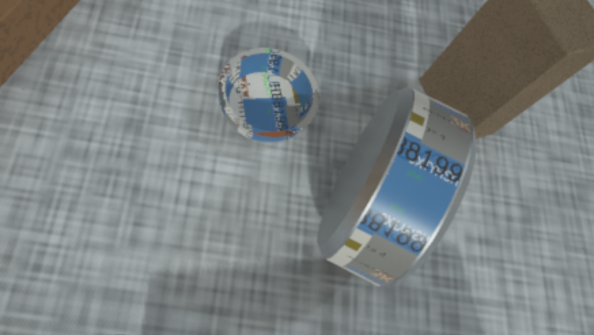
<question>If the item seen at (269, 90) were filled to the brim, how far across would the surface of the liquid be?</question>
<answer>about 4.8 centimetres</answer>
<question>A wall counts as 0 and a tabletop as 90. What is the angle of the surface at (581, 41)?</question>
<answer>about 89 deg</answer>
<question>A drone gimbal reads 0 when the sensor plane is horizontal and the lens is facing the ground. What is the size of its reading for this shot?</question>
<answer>about 26 deg</answer>
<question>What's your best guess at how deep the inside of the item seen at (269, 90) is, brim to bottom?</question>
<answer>about 1.4 centimetres</answer>
